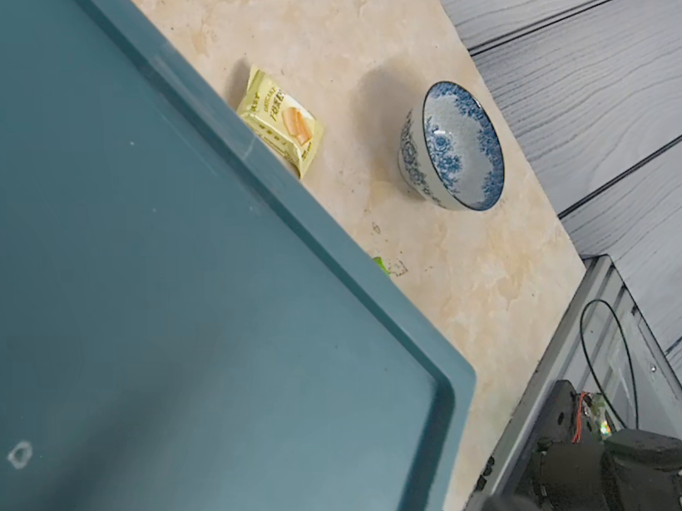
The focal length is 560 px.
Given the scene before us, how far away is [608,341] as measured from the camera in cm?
73.2

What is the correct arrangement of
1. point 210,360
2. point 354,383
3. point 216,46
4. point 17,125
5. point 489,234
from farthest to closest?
point 489,234 > point 216,46 > point 354,383 > point 210,360 > point 17,125

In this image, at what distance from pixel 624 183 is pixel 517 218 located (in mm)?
161

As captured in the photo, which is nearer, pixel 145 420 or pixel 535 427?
pixel 145 420

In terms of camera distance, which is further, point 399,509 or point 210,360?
point 399,509

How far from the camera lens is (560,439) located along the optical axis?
0.600 metres

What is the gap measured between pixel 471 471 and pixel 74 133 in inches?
19.24

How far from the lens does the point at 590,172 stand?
2.499 ft

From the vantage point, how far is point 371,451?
0.156 meters

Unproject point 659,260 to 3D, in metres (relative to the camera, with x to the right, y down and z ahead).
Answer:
(0.368, -0.002, 0.789)

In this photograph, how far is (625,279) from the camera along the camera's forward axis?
818 millimetres

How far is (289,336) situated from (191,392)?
0.101 ft

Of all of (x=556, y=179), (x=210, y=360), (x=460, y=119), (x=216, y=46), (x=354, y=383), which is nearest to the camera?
(x=210, y=360)

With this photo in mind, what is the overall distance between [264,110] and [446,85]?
0.196m

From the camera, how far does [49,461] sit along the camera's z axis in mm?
99

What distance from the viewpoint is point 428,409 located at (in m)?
0.174

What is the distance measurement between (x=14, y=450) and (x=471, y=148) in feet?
1.736

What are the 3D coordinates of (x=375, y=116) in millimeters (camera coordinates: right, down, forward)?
(30, -124, 543)

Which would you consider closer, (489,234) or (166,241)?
(166,241)

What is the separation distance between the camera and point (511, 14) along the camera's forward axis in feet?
2.290

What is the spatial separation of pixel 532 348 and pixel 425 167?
0.242m

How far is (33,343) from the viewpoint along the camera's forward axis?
0.101 m

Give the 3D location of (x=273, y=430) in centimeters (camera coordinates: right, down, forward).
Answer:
(-1.7, 3.8, 13.5)
